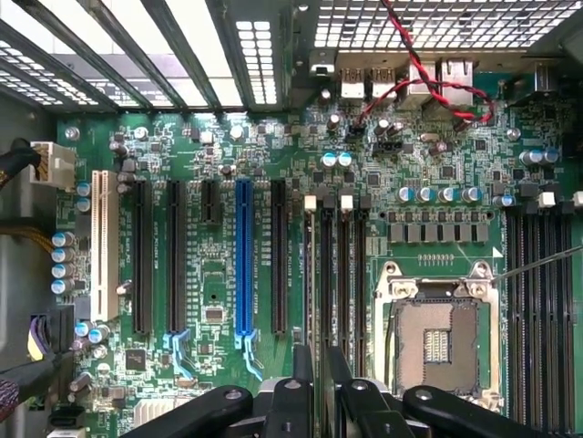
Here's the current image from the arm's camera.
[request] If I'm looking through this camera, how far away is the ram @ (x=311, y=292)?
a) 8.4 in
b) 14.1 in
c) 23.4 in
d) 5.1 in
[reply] a)
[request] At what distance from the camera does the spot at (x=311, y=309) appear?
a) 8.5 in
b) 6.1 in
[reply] a)
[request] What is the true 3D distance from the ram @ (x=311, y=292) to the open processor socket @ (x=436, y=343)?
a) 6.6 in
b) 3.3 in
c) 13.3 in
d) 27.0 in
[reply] b)
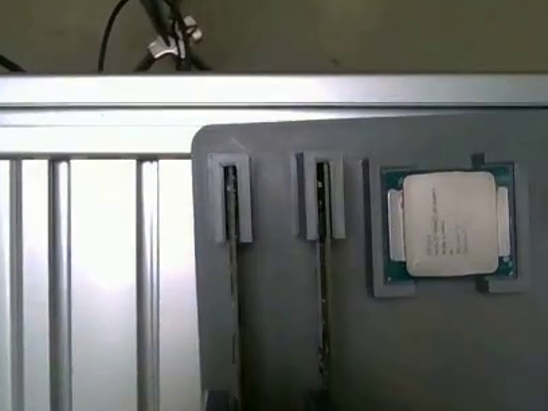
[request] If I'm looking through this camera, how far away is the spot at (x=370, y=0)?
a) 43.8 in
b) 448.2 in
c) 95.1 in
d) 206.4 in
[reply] a)
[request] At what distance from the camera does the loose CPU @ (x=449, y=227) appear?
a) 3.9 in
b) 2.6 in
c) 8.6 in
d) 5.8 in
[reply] c)
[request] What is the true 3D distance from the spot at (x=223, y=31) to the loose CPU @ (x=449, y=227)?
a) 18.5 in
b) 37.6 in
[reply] b)
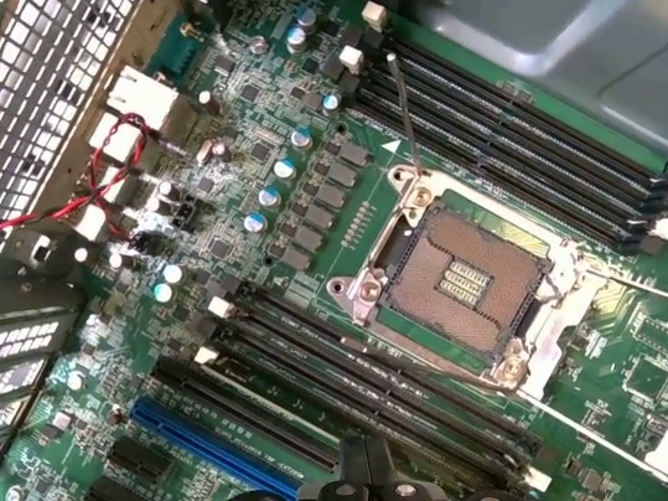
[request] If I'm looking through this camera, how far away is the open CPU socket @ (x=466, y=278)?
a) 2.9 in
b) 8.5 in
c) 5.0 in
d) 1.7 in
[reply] b)
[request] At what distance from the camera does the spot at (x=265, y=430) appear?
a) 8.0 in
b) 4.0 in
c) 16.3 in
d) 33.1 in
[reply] a)
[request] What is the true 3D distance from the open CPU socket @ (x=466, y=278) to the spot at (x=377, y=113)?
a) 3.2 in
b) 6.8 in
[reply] a)
